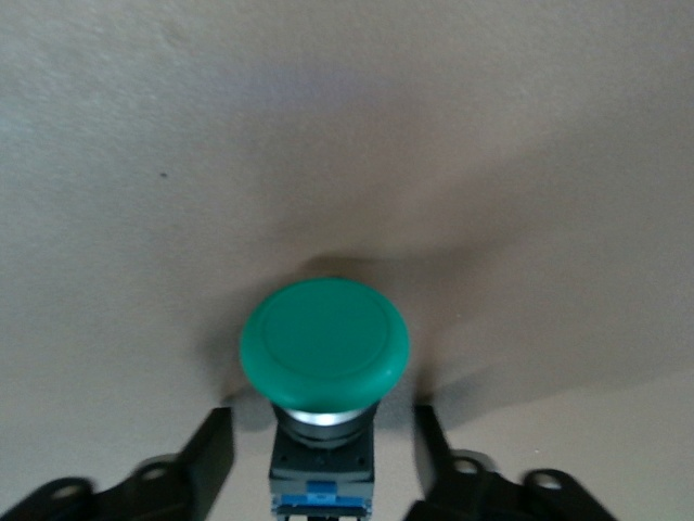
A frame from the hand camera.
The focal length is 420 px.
Laterally, the green-capped push button at (326, 344) lies away from the gripper tips by 5 mm right.
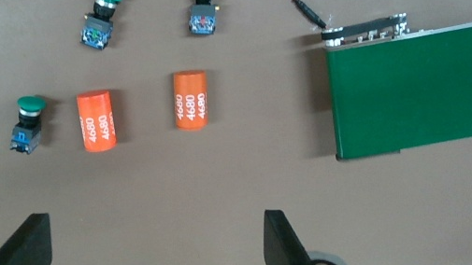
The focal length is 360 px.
Laterally, the orange cylinder at (95, 111) lies away from the gripper tips by 110 mm left.
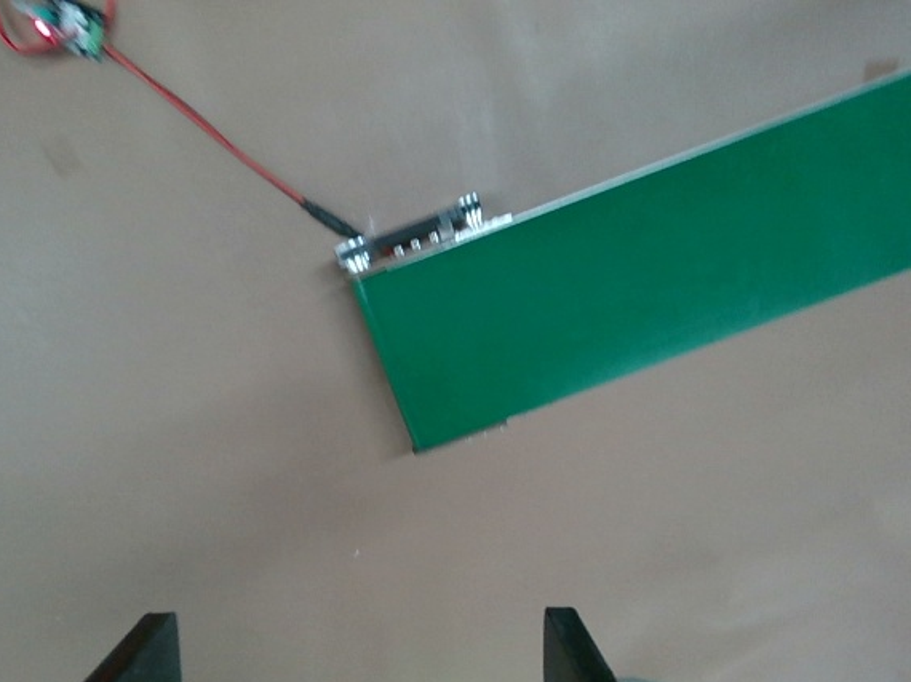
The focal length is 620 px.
Laterally, the long dark green conveyor belt at (632, 272) lies away from the gripper tips by 187 mm right.
